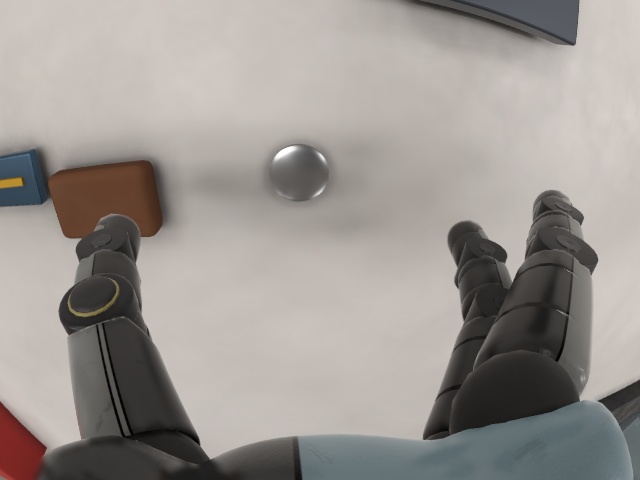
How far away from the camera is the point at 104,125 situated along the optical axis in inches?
8.06

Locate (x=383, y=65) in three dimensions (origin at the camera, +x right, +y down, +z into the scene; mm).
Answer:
(44, -122, 203)

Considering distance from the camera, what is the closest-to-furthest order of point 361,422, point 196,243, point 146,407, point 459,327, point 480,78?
point 146,407 → point 480,78 → point 196,243 → point 459,327 → point 361,422

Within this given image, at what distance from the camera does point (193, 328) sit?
12.44 inches

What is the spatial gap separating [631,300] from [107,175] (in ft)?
2.445

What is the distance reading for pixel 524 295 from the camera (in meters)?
0.064

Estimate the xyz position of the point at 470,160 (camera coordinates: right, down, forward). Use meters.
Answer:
(0.124, -0.065, 0.244)

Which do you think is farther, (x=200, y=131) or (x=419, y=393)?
(x=419, y=393)

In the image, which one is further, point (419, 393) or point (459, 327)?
point (419, 393)

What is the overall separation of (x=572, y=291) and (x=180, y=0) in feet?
0.840

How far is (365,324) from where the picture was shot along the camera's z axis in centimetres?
32.9

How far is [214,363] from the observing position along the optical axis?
1.139 ft

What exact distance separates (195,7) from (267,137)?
0.110 meters

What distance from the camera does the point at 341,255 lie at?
11.10 inches

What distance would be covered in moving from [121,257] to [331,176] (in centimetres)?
16.6

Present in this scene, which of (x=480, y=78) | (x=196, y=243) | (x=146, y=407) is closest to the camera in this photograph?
(x=146, y=407)

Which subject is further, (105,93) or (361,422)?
(361,422)

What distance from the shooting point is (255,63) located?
0.197 meters

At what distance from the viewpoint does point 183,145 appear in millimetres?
222

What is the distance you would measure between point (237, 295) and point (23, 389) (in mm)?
548

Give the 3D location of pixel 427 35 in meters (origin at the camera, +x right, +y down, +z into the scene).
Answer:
(0.076, -0.145, 0.192)

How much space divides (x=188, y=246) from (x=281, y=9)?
0.658 ft

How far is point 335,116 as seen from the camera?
0.725ft
